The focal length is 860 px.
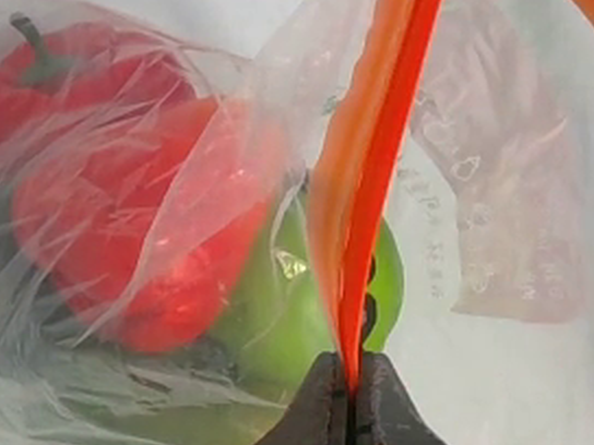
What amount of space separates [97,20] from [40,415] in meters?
0.155

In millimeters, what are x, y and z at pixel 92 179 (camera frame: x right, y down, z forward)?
(-66, -13, 284)

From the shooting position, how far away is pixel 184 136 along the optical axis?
11.21 inches

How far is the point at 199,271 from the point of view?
10.43 inches

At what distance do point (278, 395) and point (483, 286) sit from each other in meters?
0.219

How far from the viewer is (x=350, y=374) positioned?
130mm

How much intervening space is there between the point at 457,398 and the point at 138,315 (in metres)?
0.230

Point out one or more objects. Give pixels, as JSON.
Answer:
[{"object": "green ball", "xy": [289, 308]}, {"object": "red-orange zipper", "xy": [398, 68]}]

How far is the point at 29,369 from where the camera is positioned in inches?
11.40

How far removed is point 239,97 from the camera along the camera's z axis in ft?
1.110

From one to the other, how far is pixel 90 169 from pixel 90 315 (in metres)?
0.049

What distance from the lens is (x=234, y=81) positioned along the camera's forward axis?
36.8cm

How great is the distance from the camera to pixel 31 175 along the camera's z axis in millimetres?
297

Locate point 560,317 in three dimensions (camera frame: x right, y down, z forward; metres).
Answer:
(0.154, 0.056, 0.488)

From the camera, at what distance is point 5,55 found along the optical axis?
330 millimetres
